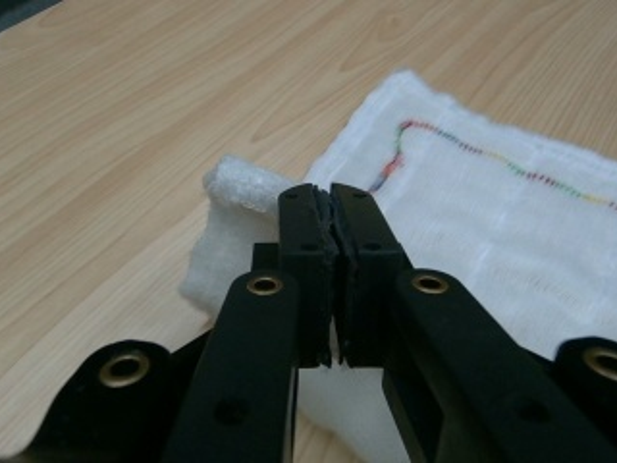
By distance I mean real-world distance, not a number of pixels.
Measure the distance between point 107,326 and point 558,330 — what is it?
0.184 meters

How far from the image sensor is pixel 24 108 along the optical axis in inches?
8.82

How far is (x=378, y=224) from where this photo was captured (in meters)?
0.096

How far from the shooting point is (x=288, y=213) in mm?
100

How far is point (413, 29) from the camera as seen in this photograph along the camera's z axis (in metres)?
0.275

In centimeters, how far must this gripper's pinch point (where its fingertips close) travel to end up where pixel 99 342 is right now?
11.2

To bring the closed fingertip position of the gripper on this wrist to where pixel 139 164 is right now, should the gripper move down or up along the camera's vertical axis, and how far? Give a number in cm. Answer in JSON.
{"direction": "up", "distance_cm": 2.9}

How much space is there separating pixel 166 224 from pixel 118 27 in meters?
0.157

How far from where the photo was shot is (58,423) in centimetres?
5.1

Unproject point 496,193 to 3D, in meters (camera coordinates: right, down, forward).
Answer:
(0.093, -0.019, 0.211)

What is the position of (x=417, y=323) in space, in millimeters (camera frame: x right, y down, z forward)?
(17, 15, 68)

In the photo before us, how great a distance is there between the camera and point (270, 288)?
0.078 metres

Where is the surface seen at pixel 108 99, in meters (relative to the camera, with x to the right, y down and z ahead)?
(-0.112, -0.074, 0.230)

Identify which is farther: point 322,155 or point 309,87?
point 309,87

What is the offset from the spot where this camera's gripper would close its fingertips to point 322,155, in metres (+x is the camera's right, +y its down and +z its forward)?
(0.007, -0.035, 0.110)

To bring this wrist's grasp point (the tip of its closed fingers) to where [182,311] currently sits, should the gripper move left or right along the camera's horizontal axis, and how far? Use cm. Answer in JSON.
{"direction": "left", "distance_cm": 5.3}

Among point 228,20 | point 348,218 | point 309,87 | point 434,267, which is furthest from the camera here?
point 228,20

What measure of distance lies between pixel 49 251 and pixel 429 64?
0.232 metres

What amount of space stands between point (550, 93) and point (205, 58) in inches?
8.12

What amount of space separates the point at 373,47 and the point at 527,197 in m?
0.131

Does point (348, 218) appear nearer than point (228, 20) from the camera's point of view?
Yes

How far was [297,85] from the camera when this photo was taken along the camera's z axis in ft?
0.796

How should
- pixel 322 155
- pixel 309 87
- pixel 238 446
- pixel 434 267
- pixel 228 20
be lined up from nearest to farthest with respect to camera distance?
pixel 238 446 → pixel 434 267 → pixel 322 155 → pixel 309 87 → pixel 228 20

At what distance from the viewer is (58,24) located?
0.859 feet

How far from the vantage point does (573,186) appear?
8.48 inches

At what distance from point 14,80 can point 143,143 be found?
9.6 cm

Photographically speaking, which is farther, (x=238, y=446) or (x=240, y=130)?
(x=240, y=130)
